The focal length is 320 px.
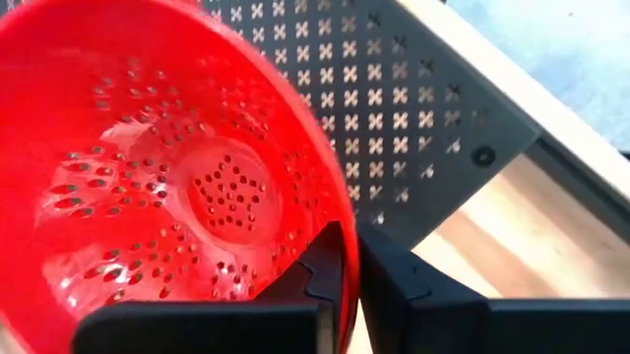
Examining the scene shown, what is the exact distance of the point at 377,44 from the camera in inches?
5.67

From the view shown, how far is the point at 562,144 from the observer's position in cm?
23.6

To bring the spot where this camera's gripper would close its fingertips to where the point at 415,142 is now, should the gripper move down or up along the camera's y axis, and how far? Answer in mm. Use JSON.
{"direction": "up", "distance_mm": 35}

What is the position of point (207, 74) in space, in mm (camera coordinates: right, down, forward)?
(-41, -37, 113)

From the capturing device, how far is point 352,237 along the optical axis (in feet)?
0.28

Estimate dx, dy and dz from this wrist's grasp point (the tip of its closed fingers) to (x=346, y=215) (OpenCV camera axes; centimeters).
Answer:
(-0.4, -0.8, -2.3)

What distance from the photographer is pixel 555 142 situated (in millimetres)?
239

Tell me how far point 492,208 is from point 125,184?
264mm

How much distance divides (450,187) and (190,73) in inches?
4.63

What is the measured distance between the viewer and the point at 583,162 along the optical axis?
23.5 cm

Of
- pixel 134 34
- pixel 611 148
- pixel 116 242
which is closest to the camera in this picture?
pixel 134 34

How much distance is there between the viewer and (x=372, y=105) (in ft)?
0.48

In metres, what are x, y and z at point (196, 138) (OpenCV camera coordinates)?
(-0.057, -0.018, 0.144)

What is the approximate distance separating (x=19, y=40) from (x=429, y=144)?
0.504 ft

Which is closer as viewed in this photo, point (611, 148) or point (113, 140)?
point (113, 140)

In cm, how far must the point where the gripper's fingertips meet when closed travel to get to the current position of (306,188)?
2.9

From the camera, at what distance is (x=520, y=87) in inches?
9.60

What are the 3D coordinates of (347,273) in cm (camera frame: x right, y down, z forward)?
(0.7, 2.6, 8.7)

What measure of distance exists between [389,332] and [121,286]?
131mm

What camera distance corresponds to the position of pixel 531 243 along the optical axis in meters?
0.26

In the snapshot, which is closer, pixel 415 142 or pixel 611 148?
pixel 415 142

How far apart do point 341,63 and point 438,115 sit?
0.05 metres

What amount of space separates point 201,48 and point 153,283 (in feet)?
0.36

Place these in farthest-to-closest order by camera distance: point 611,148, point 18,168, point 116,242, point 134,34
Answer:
point 611,148
point 116,242
point 18,168
point 134,34

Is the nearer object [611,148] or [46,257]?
[46,257]

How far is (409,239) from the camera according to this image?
15.1 cm

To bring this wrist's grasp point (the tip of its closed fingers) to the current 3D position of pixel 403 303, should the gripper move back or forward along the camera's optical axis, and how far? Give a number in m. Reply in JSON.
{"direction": "back", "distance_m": 0.049}
